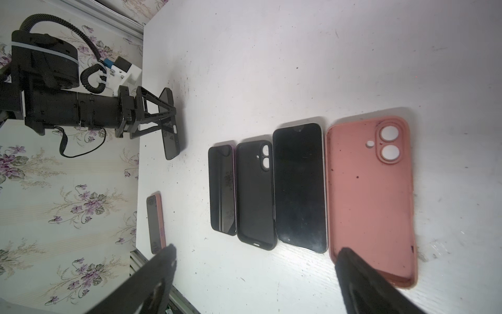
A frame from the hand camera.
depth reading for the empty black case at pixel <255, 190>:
10.8 in
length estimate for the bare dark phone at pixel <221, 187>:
5.9 in
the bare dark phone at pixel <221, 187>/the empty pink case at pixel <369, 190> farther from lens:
the bare dark phone
